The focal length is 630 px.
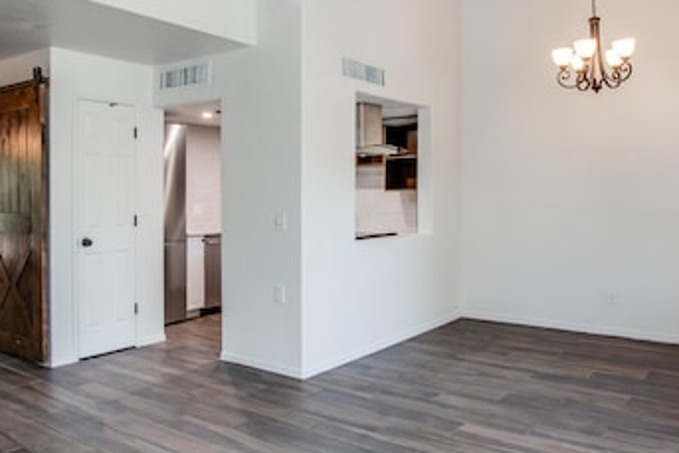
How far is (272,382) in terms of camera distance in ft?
15.1

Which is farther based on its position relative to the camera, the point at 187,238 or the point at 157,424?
the point at 187,238

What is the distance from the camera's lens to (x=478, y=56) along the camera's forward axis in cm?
657

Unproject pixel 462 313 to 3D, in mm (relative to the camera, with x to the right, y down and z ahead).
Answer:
(1312, 920, 6841)

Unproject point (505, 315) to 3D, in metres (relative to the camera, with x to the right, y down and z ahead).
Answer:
(1.72, 0.91, 6.61)

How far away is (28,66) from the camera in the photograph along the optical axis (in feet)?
16.8

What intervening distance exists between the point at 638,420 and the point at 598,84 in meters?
2.93

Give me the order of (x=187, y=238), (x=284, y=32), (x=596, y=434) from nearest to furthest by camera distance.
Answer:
(x=596, y=434) → (x=284, y=32) → (x=187, y=238)

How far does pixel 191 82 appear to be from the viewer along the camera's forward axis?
525 centimetres

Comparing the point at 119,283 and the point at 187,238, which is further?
the point at 187,238

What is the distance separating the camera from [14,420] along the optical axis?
389 centimetres

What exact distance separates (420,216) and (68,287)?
326cm

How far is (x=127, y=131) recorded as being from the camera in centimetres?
543

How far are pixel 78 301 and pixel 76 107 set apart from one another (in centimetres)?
157

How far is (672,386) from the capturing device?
4.55 meters

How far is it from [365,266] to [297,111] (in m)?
1.50

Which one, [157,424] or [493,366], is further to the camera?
[493,366]

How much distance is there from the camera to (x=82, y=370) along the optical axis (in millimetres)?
4905

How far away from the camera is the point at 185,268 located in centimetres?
662

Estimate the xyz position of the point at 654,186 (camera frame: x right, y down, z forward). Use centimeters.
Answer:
(286, -37, 574)

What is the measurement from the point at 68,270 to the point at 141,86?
169 cm

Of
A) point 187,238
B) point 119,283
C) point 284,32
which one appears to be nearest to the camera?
point 284,32

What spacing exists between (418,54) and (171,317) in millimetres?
3627
